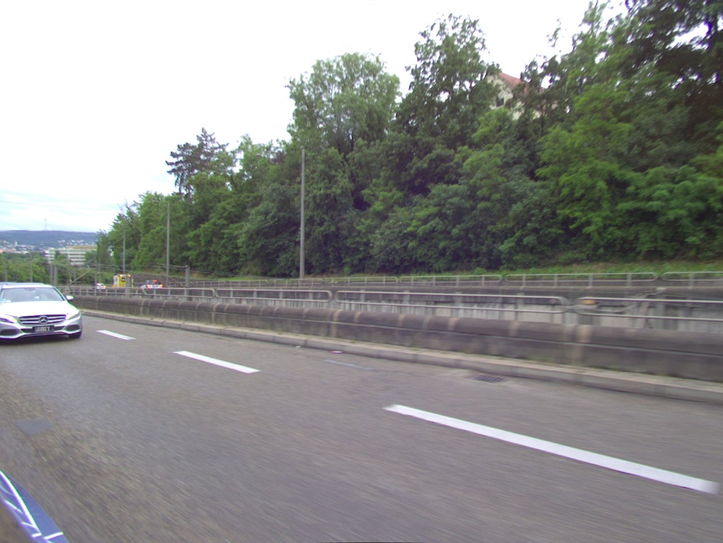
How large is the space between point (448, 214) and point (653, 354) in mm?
24042

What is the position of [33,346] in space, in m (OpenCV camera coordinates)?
(-7.76, 1.73, 10.91)

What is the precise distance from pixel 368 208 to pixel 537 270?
1956 centimetres

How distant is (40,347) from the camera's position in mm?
10842

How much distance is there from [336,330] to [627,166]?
858 inches

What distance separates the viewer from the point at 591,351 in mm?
6570

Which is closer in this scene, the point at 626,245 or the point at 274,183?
the point at 626,245

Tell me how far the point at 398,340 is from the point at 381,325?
1.83 ft

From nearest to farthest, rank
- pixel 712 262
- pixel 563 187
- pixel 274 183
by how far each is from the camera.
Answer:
pixel 712 262, pixel 563 187, pixel 274 183

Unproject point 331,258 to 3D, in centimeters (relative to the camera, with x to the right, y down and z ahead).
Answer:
(-248, -107, 3790)

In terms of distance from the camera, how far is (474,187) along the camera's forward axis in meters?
30.0

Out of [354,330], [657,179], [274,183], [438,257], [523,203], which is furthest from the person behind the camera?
[274,183]

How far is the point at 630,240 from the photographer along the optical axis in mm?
23126

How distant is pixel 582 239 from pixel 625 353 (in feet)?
68.7

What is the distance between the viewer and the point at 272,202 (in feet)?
167

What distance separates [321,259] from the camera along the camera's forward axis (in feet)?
129

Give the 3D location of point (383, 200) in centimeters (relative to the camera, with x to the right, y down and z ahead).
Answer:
(170, -534, 3466)

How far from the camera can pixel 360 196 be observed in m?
44.2

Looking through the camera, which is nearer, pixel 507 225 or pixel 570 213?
pixel 570 213

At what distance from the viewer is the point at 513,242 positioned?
26.4 meters

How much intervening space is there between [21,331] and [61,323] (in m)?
0.90

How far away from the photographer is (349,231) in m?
36.3
